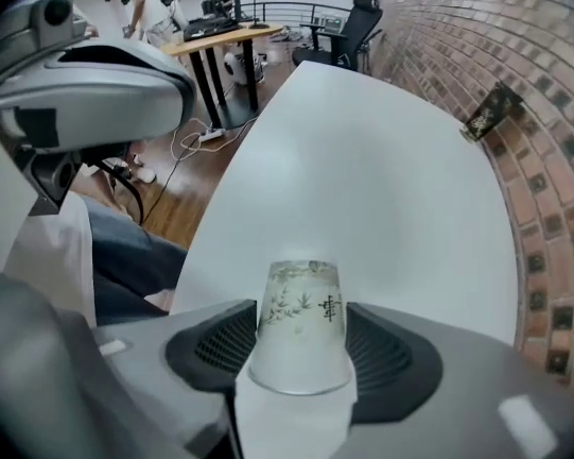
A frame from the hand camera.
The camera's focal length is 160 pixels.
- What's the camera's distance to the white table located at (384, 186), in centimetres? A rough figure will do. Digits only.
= 19
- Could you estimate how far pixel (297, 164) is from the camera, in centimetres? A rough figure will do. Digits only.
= 20
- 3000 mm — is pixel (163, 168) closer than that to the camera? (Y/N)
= Y.
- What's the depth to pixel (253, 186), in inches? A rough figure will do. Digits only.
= 7
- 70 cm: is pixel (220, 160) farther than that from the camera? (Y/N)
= Y.
